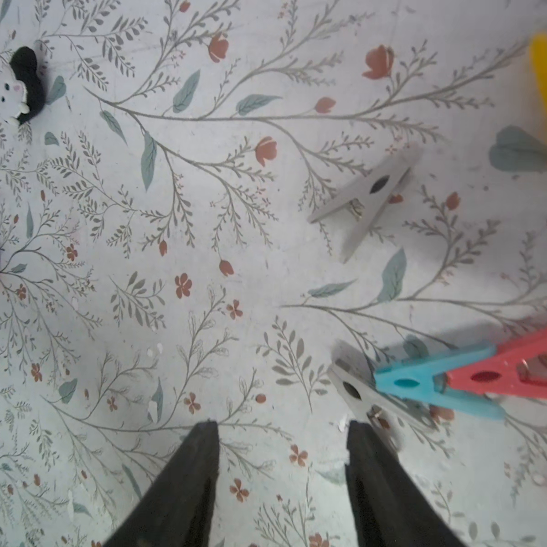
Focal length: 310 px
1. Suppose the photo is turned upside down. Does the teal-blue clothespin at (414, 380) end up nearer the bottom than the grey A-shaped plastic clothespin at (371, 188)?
no
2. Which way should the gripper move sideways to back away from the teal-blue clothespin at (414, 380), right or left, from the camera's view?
left
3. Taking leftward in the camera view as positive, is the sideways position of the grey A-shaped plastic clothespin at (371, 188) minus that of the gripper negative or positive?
negative
